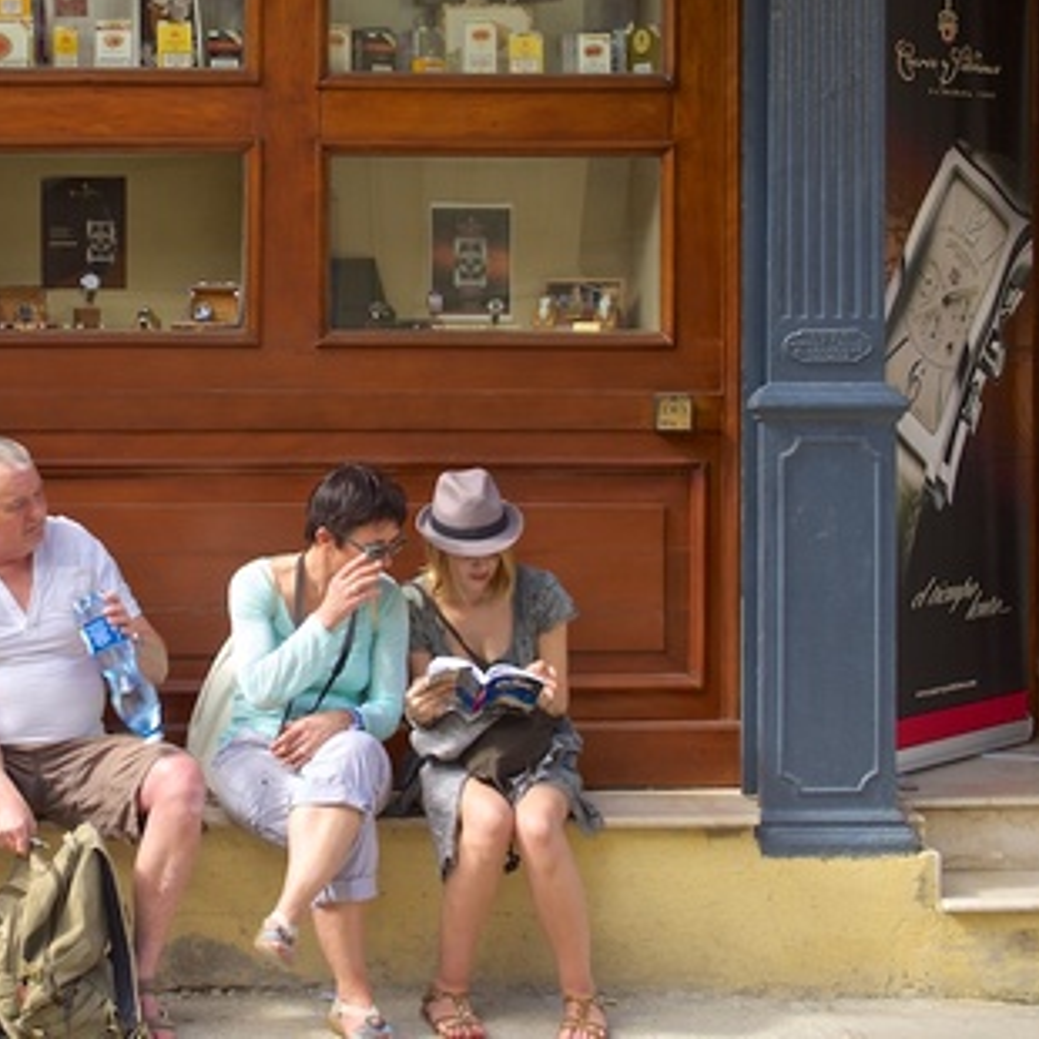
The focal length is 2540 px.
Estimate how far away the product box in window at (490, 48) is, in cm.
636.3
